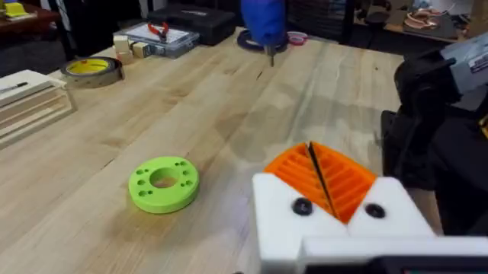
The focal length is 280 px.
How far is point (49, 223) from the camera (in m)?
0.319
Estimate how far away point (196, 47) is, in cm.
79.2
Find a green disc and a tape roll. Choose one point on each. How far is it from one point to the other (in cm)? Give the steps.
Green disc: pixel (163, 181), depth ≈ 37.8 cm
Tape roll: pixel (90, 72), depth ≈ 60.3 cm
Difference across the image ≈ 30.1 cm
Depth difference = 60.3 - 37.8 = 22.5 cm
Straight-line distance = √(difference across the image² + depth difference²) = √(30.1² + 22.5²) = 37.6 cm
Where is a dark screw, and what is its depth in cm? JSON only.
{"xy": [302, 208], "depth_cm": 13.3}
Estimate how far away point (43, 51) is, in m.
2.743
